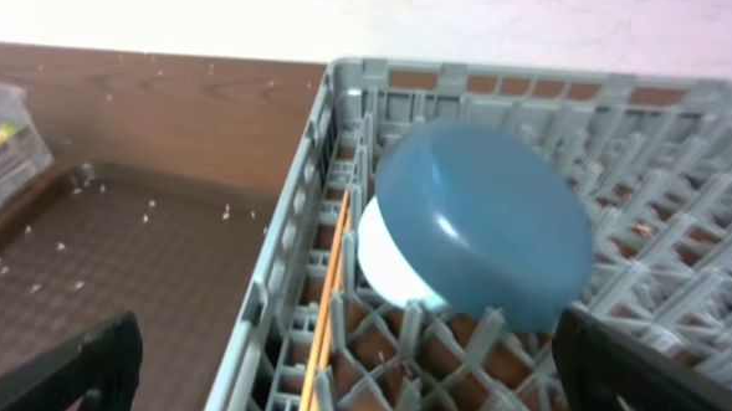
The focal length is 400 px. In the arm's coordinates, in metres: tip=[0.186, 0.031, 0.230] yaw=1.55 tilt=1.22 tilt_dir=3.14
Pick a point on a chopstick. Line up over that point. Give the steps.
Chopstick: pixel (316, 343)
Where the gripper would land: below the image
Offset right in the image ≈ -0.033 m
Offset up in the image ≈ 0.101 m
Image right, in the arm's axes = (cos(yaw), sin(yaw)) = (cos(1.55), sin(1.55)) = (0.021, 1.000)
Image up, in the arm's axes = (-sin(yaw), cos(yaw)) = (-1.000, 0.021)
Move = offset right × image right + offset up × image up = -0.033 × (0.021, 1.000) + 0.101 × (-1.000, 0.021) = (-0.102, -0.031) m
New position = tip + move = (0.186, 0.031) + (-0.102, -0.031) = (0.084, 0.000) m
Length of the move = √((-0.102)² + (-0.031)²) = 0.107 m
Lined up already (within 0.02 m)? 0.107 ≥ 0.02, so no
